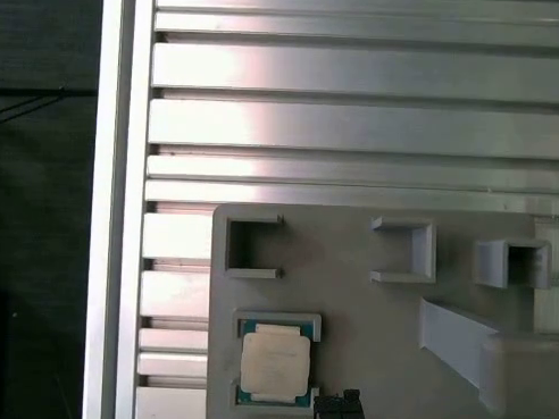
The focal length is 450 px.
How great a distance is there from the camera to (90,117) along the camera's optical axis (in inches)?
48.86

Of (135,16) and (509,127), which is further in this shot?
(135,16)

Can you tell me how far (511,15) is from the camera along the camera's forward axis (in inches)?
12.35

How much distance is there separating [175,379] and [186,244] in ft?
0.307

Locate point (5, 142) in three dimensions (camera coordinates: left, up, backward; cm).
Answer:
(72.5, 17.5, -125.0)

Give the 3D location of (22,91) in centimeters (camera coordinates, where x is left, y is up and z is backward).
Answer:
(57.8, 26.5, -106.9)

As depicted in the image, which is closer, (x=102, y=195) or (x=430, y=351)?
(x=430, y=351)

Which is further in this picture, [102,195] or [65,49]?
[65,49]

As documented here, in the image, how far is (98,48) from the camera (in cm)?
126.1

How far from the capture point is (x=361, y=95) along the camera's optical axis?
1.039 feet

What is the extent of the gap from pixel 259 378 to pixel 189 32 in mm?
242

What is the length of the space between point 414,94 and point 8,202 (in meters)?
1.223

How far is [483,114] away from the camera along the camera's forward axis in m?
0.309

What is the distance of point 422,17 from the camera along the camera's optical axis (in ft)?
1.044

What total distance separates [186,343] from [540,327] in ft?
0.798

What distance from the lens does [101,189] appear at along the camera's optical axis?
32.3 centimetres

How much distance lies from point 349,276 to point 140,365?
156 millimetres

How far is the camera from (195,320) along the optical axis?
31.2 centimetres

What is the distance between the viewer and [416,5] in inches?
12.58

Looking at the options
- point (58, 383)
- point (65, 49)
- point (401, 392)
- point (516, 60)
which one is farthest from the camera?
point (65, 49)

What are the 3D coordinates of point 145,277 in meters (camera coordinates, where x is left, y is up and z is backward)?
(0.092, -0.048, -0.316)

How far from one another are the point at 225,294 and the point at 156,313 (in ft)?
0.171

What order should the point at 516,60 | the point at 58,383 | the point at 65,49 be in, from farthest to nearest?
the point at 65,49 > the point at 58,383 > the point at 516,60
